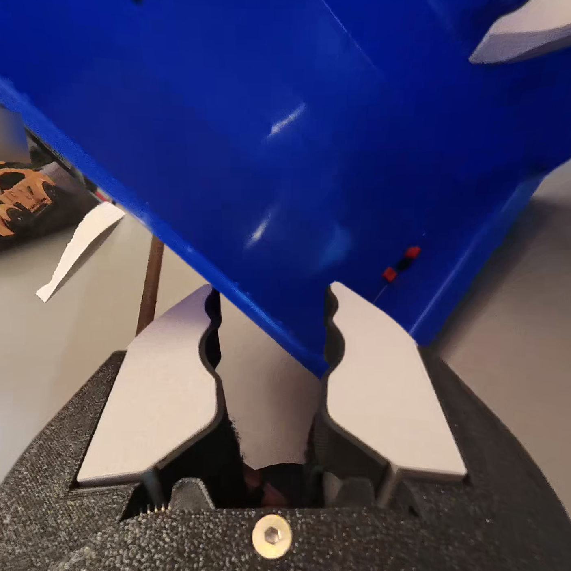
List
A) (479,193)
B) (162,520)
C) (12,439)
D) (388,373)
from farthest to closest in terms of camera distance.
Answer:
(12,439) → (479,193) → (388,373) → (162,520)

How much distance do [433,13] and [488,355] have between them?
0.193 metres

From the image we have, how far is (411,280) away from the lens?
206 millimetres

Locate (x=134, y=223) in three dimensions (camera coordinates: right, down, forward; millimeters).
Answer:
(-179, -72, 388)

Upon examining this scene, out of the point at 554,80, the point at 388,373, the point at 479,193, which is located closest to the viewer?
the point at 388,373

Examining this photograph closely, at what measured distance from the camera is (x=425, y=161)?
0.243m

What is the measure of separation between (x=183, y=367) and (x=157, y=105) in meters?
0.165

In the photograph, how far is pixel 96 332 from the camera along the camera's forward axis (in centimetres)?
29.6

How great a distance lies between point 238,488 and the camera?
0.176m

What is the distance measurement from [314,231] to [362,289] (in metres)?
0.050

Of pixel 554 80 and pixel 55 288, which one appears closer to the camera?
pixel 554 80

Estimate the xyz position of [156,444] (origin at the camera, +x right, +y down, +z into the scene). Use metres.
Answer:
(-0.027, 0.033, 0.064)

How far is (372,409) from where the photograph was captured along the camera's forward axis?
0.073 meters

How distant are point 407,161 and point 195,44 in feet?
0.497

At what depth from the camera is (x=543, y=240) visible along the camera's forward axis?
0.219m

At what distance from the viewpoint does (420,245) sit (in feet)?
0.750

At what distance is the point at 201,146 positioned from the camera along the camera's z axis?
0.636 feet

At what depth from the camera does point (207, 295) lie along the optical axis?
0.382 feet

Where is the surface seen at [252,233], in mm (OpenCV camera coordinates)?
(-20, -30, 200)

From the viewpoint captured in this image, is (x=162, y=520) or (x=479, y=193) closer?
(x=162, y=520)

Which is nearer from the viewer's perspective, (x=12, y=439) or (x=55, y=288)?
(x=12, y=439)

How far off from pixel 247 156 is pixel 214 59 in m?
0.057

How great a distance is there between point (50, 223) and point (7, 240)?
0.085 m
